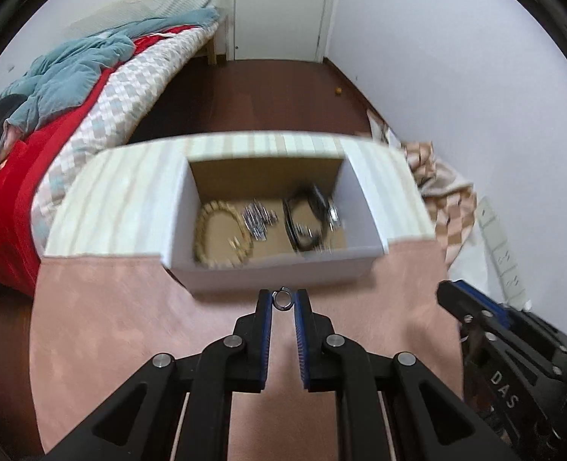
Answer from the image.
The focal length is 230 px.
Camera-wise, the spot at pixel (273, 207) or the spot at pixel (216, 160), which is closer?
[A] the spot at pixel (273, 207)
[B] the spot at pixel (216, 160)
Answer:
[B]
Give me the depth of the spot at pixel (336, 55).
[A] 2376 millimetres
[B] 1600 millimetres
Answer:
[B]
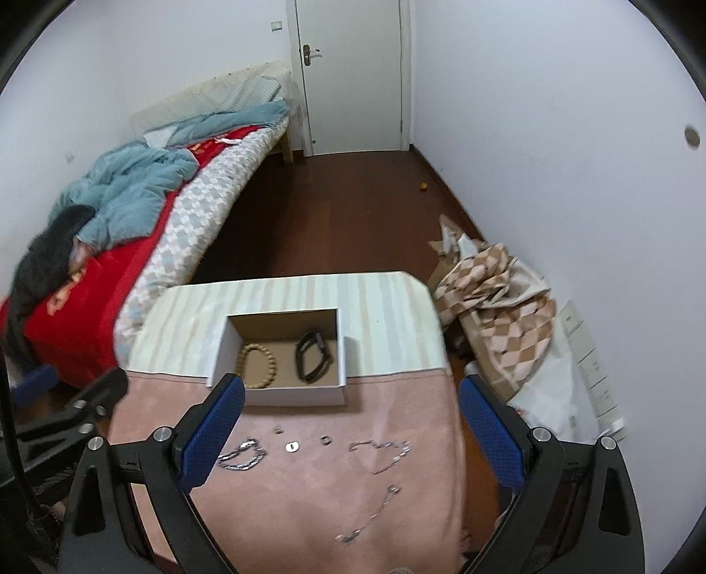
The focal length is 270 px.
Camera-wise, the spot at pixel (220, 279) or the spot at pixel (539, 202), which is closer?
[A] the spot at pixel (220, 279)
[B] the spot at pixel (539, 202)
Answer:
[B]
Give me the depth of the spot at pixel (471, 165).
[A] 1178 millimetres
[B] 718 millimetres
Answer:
[A]
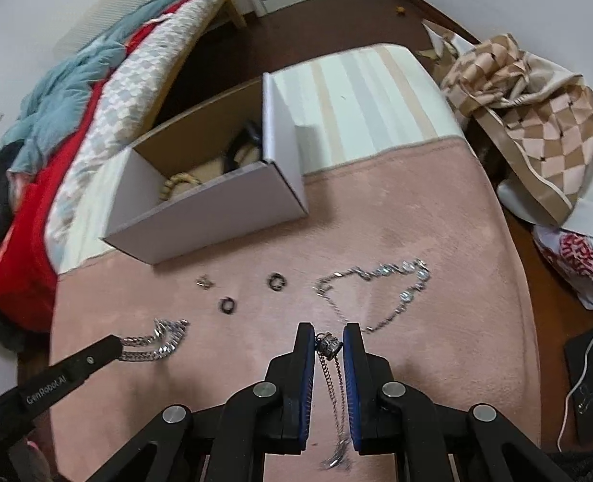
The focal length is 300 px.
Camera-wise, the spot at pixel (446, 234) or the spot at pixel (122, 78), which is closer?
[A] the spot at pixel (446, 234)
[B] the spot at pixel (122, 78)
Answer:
[A]
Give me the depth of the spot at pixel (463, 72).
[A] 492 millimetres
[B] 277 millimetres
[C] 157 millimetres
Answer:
[A]
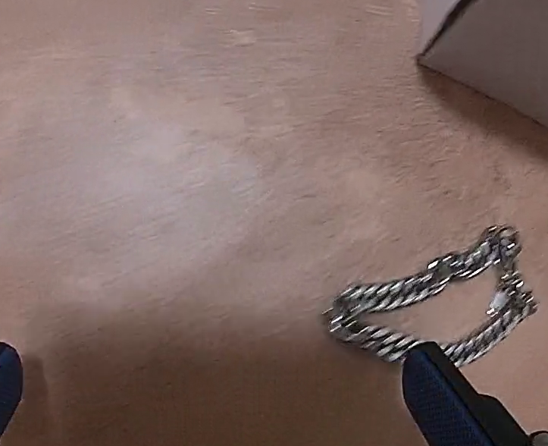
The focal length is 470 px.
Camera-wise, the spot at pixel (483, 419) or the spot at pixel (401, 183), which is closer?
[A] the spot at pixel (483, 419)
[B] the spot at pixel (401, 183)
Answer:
[A]
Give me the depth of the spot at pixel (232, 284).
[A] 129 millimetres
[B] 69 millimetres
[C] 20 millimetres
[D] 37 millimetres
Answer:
[A]
